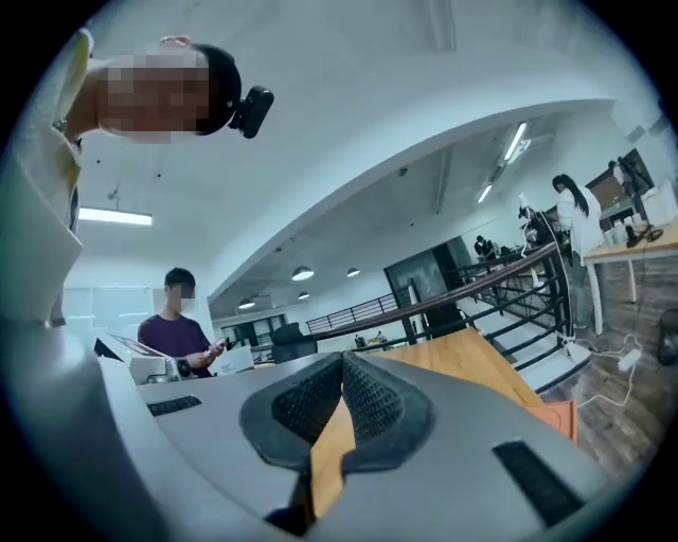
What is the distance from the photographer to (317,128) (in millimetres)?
1615

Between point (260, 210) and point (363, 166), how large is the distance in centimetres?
154.3

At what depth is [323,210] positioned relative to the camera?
68.16 inches

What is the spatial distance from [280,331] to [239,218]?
6.427ft

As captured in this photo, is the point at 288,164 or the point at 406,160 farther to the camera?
the point at 288,164

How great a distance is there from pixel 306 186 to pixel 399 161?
1032 millimetres

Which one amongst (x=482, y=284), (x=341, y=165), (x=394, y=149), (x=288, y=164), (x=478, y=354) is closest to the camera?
(x=478, y=354)

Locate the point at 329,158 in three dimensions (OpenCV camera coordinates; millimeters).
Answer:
(-136, -1264, 1560)

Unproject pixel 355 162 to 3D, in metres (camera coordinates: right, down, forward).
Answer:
(0.132, -1.096, 1.421)

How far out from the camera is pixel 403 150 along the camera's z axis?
1197 mm

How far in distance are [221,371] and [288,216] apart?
200.3cm

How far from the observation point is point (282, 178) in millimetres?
1855

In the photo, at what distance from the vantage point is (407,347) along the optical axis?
1.045 metres

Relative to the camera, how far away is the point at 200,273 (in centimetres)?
298.6

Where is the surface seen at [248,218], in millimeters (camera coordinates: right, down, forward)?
(-1432, -816, 2183)

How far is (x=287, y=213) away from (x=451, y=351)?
200.9 cm

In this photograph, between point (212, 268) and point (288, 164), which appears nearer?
point (288, 164)

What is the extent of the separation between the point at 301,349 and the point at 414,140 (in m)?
2.207

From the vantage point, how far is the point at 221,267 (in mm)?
2594

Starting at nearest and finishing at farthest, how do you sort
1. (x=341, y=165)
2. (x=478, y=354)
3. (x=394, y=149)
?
(x=478, y=354) → (x=394, y=149) → (x=341, y=165)

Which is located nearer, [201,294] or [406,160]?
[406,160]

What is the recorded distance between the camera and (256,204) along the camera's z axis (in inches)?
81.88

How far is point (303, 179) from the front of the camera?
1714 millimetres
